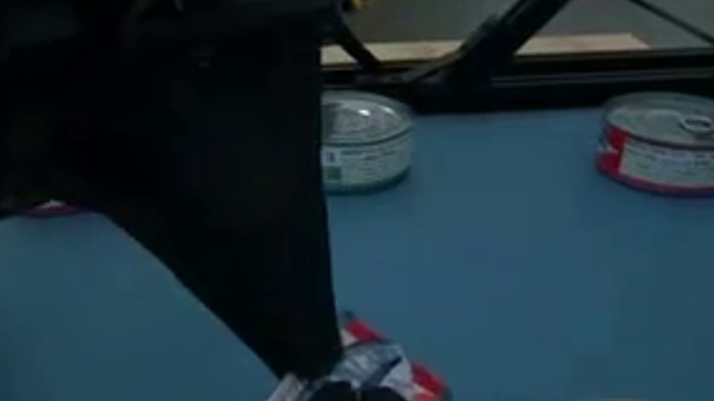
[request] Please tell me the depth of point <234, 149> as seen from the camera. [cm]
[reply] Depth: 16.7 cm.
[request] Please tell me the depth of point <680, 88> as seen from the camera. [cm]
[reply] Depth: 62.7 cm.
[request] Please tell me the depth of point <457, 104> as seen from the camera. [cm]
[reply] Depth: 59.5 cm.
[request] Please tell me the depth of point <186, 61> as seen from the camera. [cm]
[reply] Depth: 15.9 cm.
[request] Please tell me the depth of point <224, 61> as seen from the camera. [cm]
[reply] Depth: 16.7 cm.
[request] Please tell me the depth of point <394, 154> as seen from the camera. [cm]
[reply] Depth: 47.8 cm.
